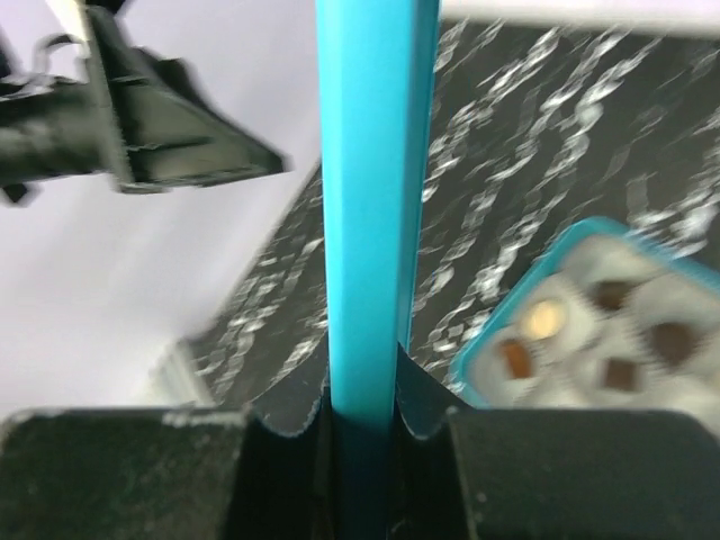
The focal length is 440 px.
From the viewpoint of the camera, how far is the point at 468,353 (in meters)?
0.42

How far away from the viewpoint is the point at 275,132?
0.73 meters

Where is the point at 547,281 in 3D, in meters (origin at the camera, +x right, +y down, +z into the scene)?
(0.167, 0.006, 0.401)

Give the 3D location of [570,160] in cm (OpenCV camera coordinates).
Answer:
(21.5, -11.9, 45.6)

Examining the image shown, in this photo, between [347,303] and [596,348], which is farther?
[596,348]

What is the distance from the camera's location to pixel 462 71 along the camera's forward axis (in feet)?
1.98

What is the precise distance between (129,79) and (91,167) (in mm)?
79

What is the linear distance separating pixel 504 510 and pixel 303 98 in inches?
30.50

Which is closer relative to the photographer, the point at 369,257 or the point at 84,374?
the point at 369,257

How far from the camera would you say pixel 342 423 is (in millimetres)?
77

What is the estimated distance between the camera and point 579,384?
1.183 ft

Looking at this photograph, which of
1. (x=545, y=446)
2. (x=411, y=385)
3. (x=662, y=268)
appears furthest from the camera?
(x=662, y=268)

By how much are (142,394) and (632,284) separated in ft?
2.73

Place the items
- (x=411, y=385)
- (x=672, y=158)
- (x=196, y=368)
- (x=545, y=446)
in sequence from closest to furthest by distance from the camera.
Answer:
(x=545, y=446)
(x=411, y=385)
(x=672, y=158)
(x=196, y=368)

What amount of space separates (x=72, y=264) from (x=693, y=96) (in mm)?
805

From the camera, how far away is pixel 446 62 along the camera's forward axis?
0.63 metres

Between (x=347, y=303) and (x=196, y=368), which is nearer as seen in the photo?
(x=347, y=303)

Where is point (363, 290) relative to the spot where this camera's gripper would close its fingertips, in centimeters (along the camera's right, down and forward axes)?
(0.2, -1.7, -8.5)

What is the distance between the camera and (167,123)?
0.846ft

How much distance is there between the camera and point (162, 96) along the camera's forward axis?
10.01 inches

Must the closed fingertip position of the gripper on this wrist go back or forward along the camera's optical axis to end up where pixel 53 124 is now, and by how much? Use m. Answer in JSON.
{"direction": "forward", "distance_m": 0.128}

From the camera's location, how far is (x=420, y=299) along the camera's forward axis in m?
0.51

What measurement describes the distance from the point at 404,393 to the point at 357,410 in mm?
14

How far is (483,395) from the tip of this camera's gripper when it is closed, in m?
0.29

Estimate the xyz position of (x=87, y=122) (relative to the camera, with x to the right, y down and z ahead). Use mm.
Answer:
(-176, -97, 277)

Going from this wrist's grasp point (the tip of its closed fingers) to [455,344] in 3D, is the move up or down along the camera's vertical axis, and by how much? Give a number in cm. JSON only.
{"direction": "down", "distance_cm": 5.4}

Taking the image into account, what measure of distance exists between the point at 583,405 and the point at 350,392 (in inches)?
13.50
